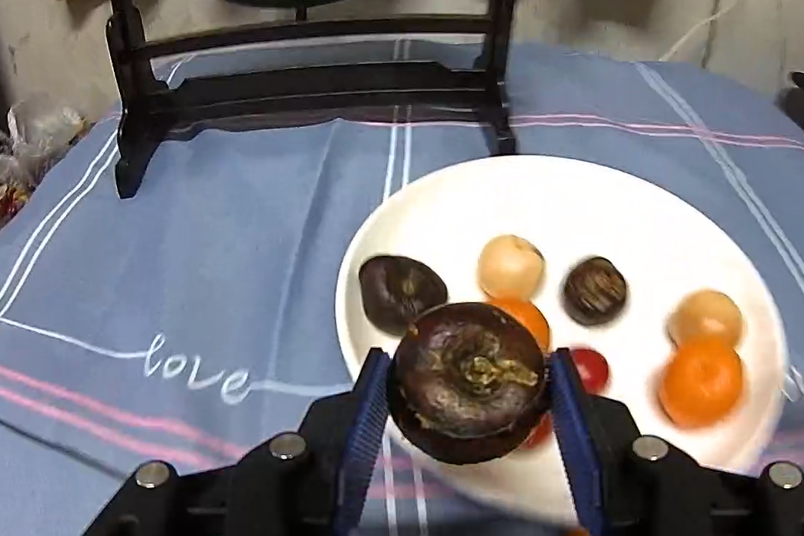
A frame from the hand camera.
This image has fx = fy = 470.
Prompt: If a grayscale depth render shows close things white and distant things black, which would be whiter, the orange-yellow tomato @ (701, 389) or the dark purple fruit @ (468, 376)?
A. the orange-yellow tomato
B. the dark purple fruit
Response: B

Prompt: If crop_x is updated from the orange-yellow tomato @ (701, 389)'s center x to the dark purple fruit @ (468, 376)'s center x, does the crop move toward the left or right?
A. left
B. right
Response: A

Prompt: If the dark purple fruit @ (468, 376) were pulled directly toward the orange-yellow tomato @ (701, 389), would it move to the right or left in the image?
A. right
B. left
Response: A

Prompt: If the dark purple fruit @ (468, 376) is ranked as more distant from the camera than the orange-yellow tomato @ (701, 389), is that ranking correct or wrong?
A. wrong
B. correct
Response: A

